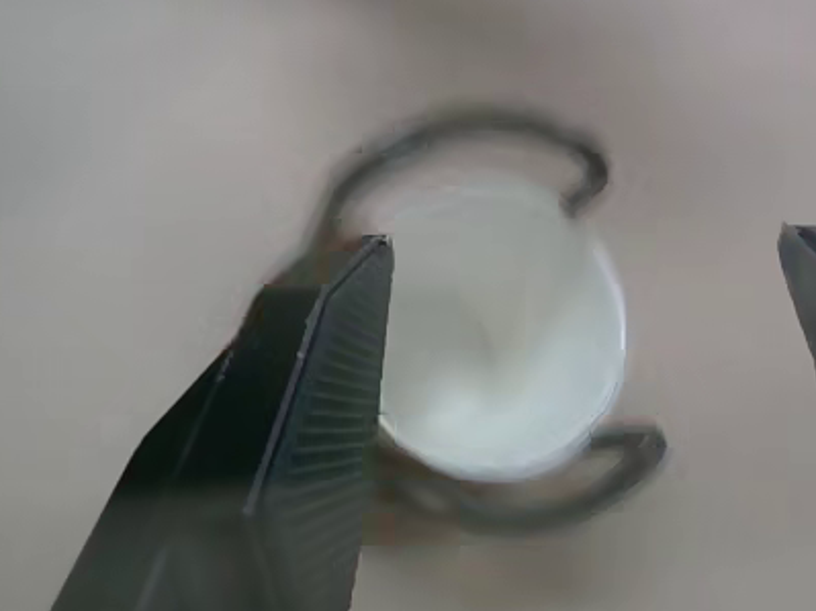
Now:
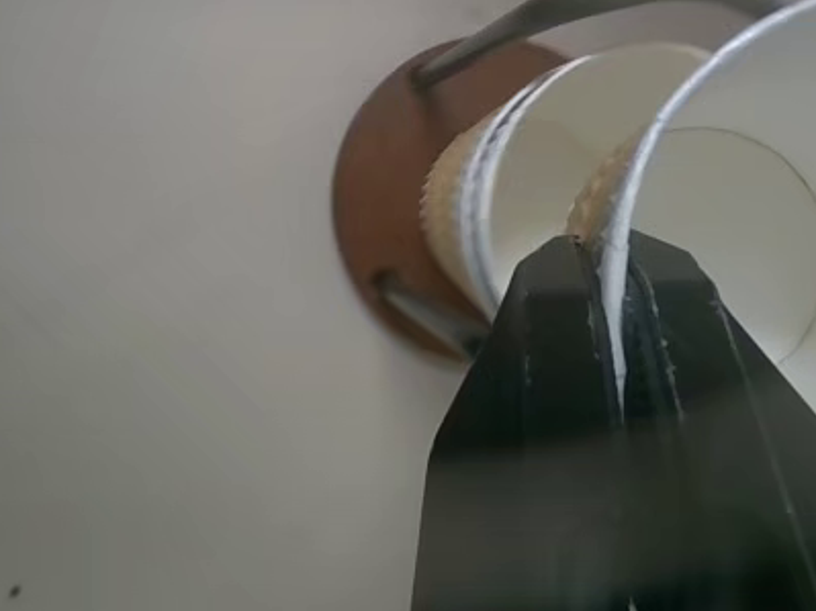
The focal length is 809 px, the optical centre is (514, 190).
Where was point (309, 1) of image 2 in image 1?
[181, 198]
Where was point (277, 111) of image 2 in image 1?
[175, 309]
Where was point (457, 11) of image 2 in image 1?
[323, 165]
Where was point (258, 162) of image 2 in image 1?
[169, 363]
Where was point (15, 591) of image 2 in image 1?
out of view
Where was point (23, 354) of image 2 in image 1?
out of view
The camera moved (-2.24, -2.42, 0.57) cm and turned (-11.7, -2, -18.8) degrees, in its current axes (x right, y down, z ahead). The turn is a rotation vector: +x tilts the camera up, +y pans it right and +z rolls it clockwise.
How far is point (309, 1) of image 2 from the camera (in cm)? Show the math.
Same point in image 1: (181, 198)
Lens distortion: small
Without the rotation = (181, 198) rotated by (11.7, 2, 18.8) degrees = (246, -72)
Disparity in y = -72 − 1 = -73 px
Pixels from centre = -72 − 190 = -262 px
Depth = (focal length × move down − pixels from centre × move ahead) / disparity = (809 × (-2.42) − (-262) × 0.57) / (-73) = (-1957.78 − (-149.34)) / (-73) = -1808.44 / (-73) = 24.8 cm
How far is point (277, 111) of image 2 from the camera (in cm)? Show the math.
Same point in image 1: (175, 309)
Lens distortion: small
Without the rotation = (175, 309) rotated by (11.7, 2, 18.8) degrees = (213, 35)
Disparity in y = 35 − 111 = -76 px
Pixels from centre = 35 − 190 = -155 px
Depth = (focal length × move down − pixels from centre × move ahead) / disparity = (809 × (-2.42) − (-155) × 0.57) / (-76) = (-1957.78 − (-88.35)) / (-76) = -1869.43 / (-76) = 24.6 cm
